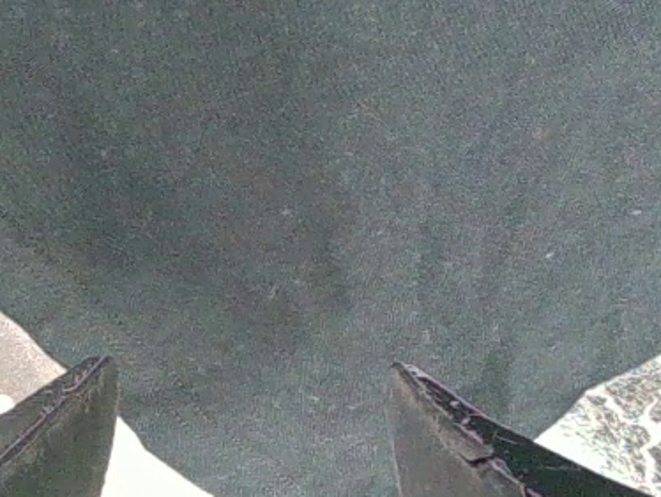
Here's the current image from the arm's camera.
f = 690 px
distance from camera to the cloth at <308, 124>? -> 15.7 centimeters
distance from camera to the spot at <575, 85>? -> 15.7 centimeters
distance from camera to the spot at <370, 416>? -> 19.5 centimeters
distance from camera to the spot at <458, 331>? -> 18.4 centimeters
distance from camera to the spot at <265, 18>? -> 14.7 centimeters
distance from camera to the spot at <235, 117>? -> 15.5 centimeters
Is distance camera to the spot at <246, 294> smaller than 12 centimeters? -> no
